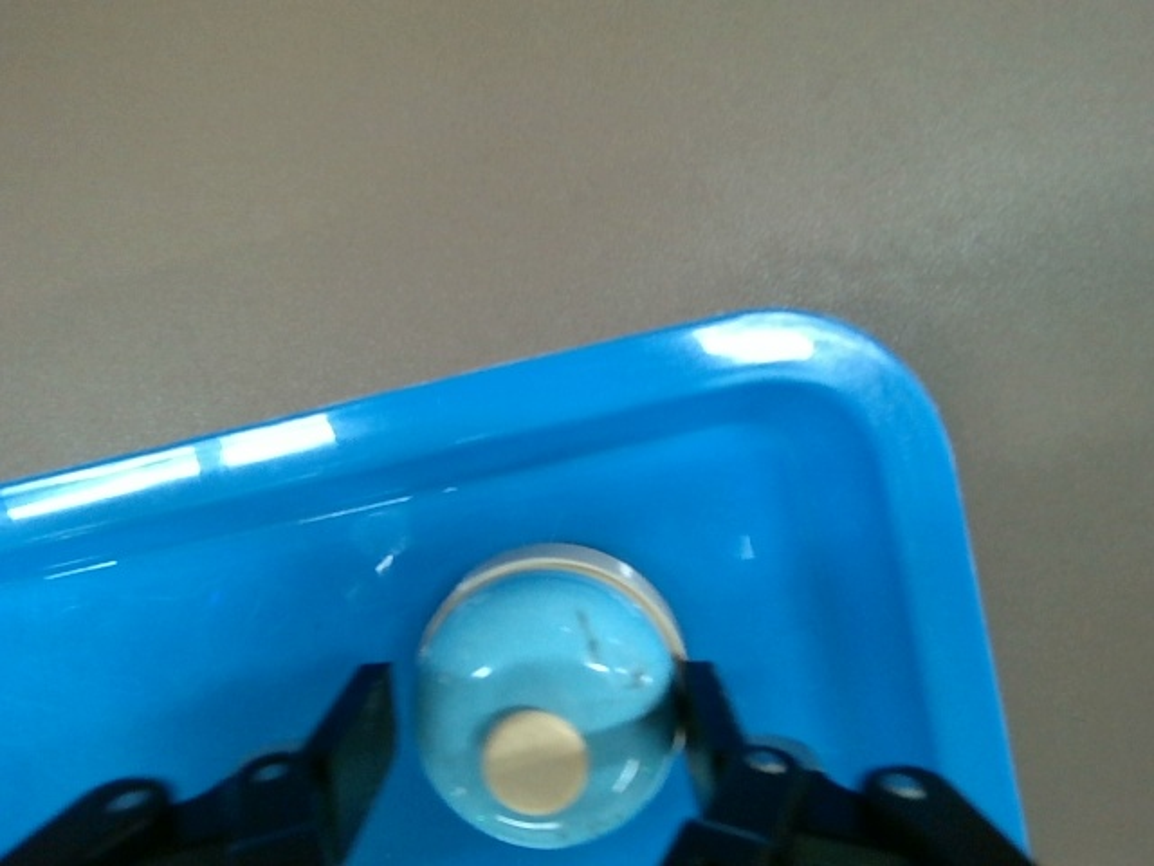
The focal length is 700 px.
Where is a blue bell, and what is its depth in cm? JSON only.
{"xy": [550, 693], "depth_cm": 13.5}
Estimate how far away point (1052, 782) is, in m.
0.174
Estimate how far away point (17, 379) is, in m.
0.180
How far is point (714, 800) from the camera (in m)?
0.100
